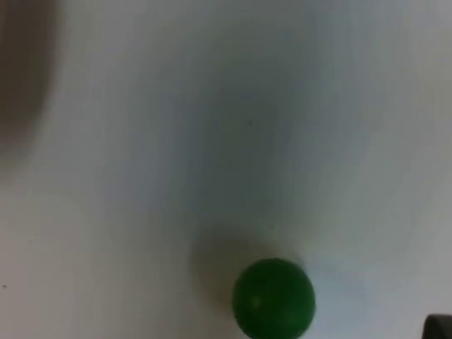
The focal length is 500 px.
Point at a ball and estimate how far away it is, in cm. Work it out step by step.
Location: (273, 299)
Edges: (231, 302), (315, 302)
Apparent size = 315 - 231 = 84 px
Physical size ≈ 4.2 cm
Distance = focal length * physical size / apparent size = 500 * 4.2 / 84 = 25.0 cm
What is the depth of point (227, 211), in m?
0.28
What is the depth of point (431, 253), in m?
0.28
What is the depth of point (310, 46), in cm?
27.8
